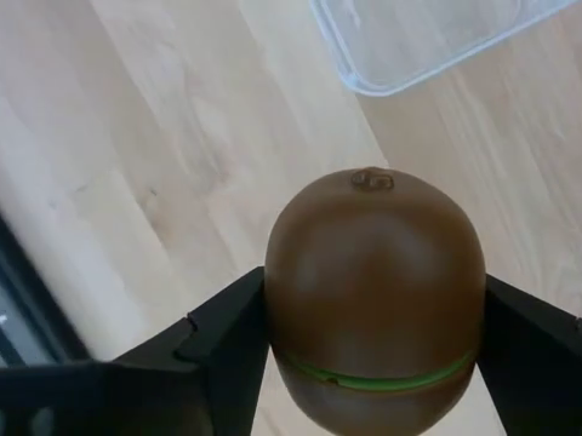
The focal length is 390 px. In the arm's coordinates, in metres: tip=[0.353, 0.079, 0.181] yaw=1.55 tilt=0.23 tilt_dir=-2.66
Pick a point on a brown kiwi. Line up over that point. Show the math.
Brown kiwi: at (374, 285)
Where the gripper would land: (375, 290)
Error right in the picture ≈ 0.001 m
Error up in the picture ≈ 0.012 m
Picture right, in the arm's axes = (cos(yaw), sin(yaw)) = (cos(1.55), sin(1.55)) = (0.021, 1.000)
Picture up, in the arm's axes = (-sin(yaw), cos(yaw)) = (-1.000, 0.021)
Move = error right · picture right + error up · picture up = 0.001 · (0.021, 1.000) + 0.012 · (-1.000, 0.021) = (-0.012, 0.001) m
Goal = tip + move = (0.353, 0.079) + (-0.012, 0.001) = (0.341, 0.080) m
Length of the move = √((-0.012)² + 0.001²) = 0.012 m
Lined up before moving (within 0.02 m)? 0.012 < 0.02, so yes
